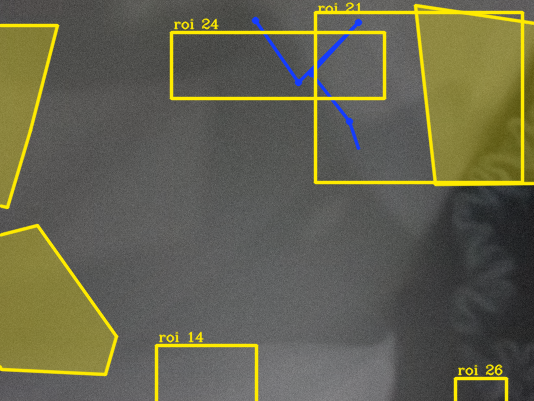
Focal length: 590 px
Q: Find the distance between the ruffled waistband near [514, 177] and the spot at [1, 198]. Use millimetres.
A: roughly 96 millimeters
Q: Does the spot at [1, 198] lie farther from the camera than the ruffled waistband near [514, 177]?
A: no
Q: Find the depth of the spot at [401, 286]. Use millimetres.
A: roughly 133 millimeters
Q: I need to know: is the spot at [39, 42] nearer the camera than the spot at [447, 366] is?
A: yes
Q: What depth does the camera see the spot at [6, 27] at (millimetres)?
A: roughly 62 millimeters
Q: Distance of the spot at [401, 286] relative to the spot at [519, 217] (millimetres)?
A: roughly 29 millimeters
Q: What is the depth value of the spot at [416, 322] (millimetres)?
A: roughly 107 millimeters
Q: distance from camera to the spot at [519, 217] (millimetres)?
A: roughly 122 millimeters
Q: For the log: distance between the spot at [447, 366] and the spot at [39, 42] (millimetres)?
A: roughly 73 millimeters
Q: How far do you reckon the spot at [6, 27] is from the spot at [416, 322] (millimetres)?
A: roughly 81 millimeters
